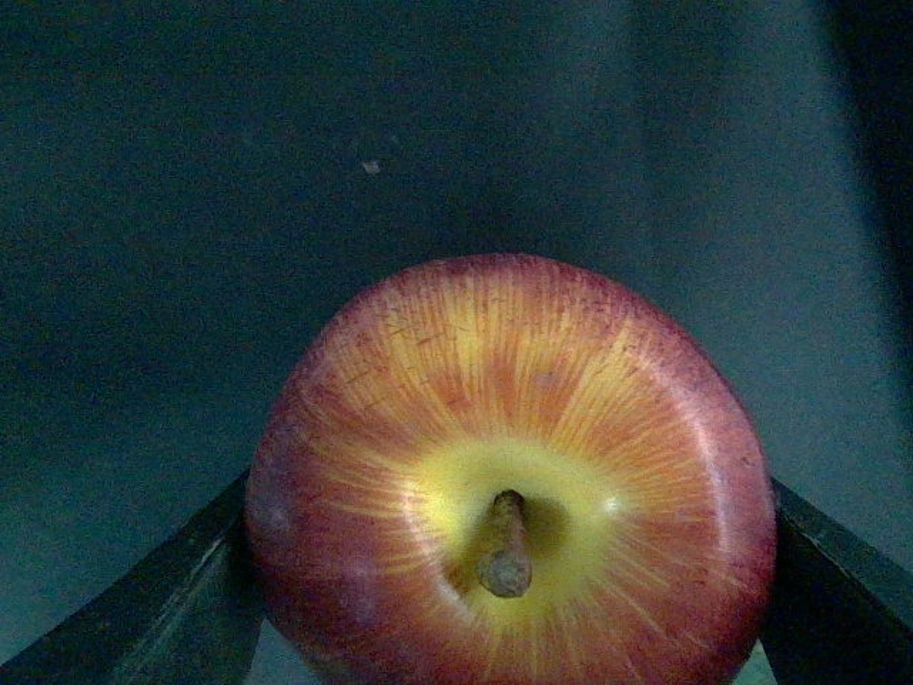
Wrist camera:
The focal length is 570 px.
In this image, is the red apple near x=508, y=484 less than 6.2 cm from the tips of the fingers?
Yes.
